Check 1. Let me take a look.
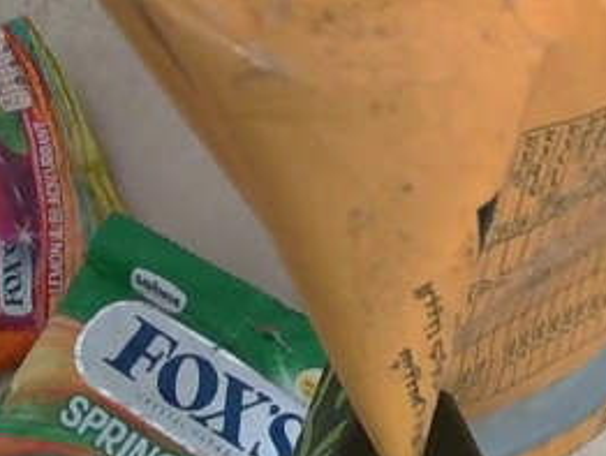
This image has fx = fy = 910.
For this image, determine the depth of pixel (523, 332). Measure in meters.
0.103 m

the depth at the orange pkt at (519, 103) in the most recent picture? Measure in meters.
0.079 m

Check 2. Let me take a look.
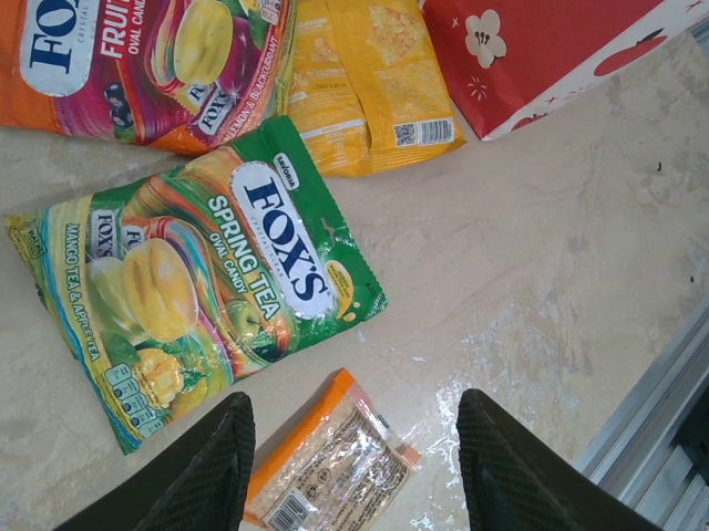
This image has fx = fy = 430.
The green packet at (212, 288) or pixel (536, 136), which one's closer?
the green packet at (212, 288)

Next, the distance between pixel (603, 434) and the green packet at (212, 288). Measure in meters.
0.319 m

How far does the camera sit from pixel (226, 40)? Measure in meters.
0.254 m

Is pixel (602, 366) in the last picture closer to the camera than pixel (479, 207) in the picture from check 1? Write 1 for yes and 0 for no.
0

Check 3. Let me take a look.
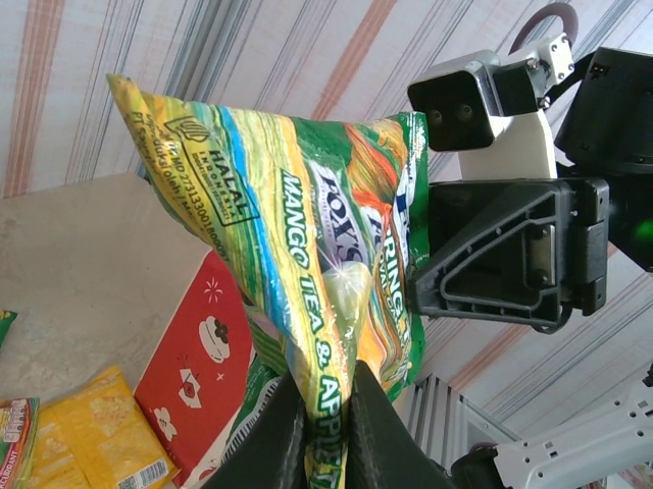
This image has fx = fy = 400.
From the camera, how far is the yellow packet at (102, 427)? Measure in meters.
0.409 m

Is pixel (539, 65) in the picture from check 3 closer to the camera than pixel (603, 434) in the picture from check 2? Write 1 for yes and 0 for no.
1

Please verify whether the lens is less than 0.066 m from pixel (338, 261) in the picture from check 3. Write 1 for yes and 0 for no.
0

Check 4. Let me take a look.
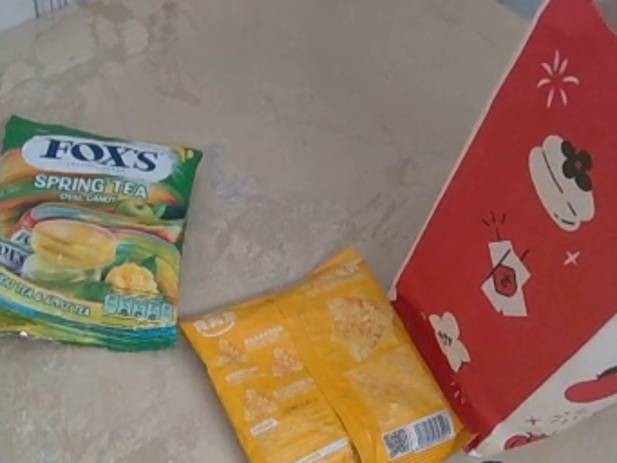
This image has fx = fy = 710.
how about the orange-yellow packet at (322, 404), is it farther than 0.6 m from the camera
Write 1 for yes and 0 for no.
0

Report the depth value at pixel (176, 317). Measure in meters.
0.427 m

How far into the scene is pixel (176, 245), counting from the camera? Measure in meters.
0.451 m

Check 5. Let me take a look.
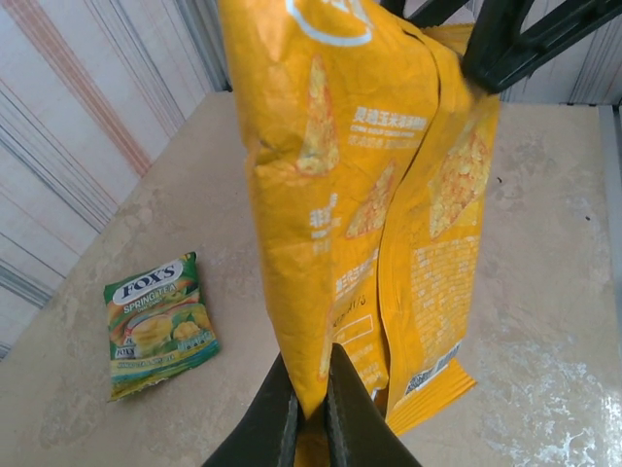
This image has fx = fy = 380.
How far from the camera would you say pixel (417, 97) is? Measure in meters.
0.082 m

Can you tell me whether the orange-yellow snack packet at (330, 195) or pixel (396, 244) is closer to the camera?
the orange-yellow snack packet at (330, 195)

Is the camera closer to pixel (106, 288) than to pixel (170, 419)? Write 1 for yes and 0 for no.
0

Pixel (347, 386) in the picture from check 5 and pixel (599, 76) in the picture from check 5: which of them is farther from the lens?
pixel (599, 76) in the picture from check 5

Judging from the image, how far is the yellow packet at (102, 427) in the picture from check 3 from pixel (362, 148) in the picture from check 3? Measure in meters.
0.436 m

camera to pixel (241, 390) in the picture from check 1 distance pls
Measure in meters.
0.320 m

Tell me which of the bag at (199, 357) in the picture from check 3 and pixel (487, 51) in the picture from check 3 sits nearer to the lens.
pixel (487, 51) in the picture from check 3

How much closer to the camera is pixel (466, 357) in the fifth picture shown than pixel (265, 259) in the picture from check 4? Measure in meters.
0.091 m

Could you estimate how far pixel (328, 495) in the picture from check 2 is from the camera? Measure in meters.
0.244 m

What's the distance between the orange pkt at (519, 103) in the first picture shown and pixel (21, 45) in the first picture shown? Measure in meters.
0.330 m

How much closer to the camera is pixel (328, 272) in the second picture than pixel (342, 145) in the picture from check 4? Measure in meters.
0.295 m

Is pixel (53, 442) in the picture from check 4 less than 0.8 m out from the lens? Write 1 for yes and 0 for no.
1

